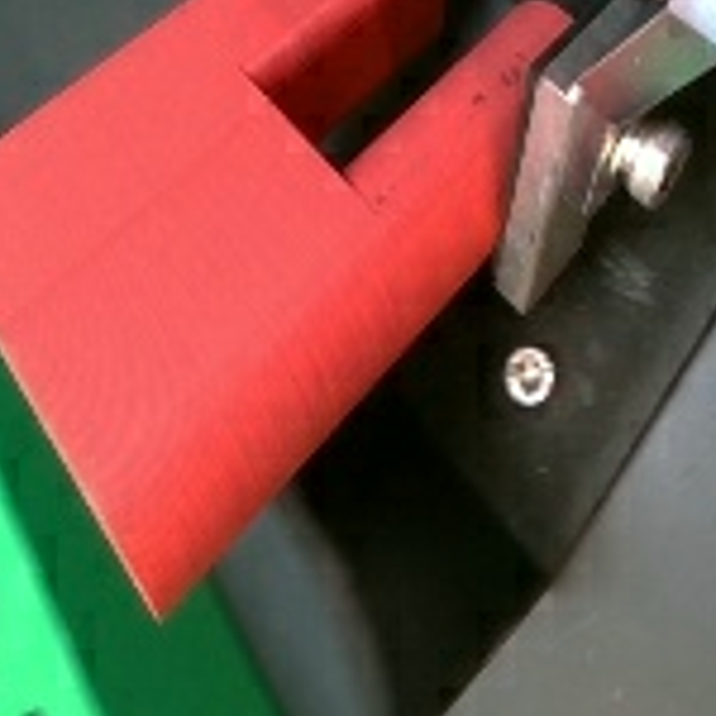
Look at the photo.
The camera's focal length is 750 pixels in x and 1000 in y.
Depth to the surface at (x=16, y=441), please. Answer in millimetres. 204 mm.
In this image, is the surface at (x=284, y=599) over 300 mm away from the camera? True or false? False.
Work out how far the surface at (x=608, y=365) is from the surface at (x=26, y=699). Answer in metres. 0.152 m.
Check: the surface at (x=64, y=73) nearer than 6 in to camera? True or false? False.
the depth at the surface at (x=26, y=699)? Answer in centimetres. 19.0 cm.
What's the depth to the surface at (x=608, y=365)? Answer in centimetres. 15.3 cm.
